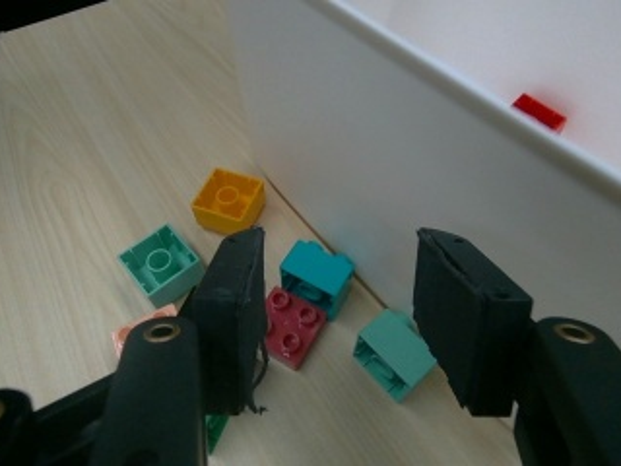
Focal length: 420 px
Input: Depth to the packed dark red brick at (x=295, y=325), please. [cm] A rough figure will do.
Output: Roughly 21 cm from the viewpoint.
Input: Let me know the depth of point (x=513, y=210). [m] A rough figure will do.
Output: About 0.11 m from the camera.
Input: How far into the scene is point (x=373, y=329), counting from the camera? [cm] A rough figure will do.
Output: Roughly 19 cm.
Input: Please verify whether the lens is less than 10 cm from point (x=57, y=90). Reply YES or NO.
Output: NO
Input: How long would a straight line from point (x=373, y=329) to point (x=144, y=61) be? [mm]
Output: I get 296 mm.
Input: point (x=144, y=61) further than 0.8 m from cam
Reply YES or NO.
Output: NO
